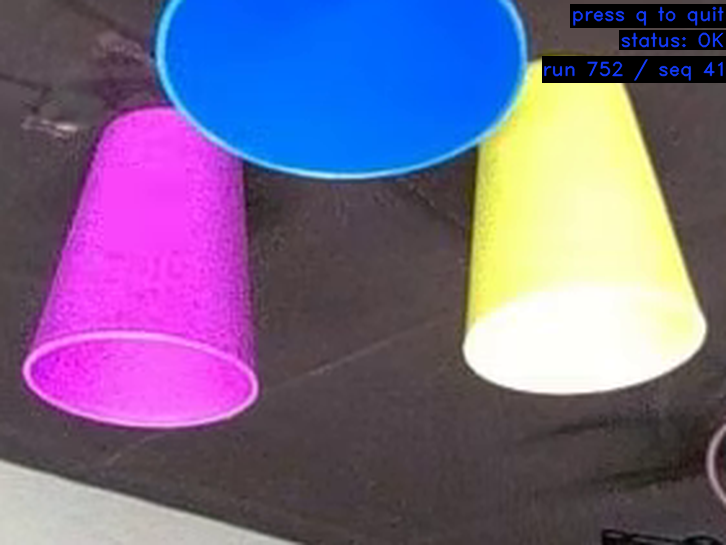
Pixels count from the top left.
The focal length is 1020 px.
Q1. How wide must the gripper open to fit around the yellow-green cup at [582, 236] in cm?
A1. 5.3 cm

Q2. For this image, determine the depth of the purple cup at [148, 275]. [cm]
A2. 27.1 cm

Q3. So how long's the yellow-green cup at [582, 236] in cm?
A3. 9.7 cm

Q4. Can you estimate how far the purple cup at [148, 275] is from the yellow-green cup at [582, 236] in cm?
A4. 11.4 cm

